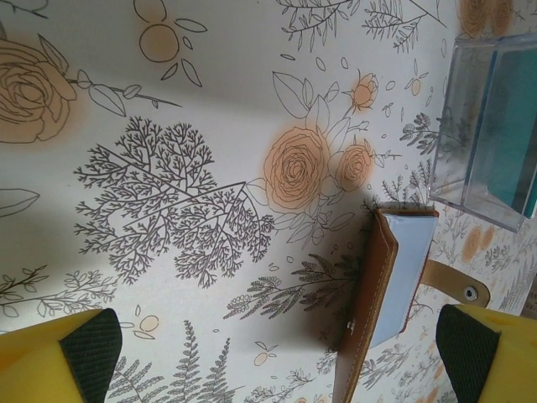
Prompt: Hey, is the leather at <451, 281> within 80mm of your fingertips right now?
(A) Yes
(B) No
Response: (B) No

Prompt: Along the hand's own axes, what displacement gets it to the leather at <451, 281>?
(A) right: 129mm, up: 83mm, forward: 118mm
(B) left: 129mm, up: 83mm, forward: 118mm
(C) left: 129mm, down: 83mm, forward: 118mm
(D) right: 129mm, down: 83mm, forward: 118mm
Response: (D) right: 129mm, down: 83mm, forward: 118mm

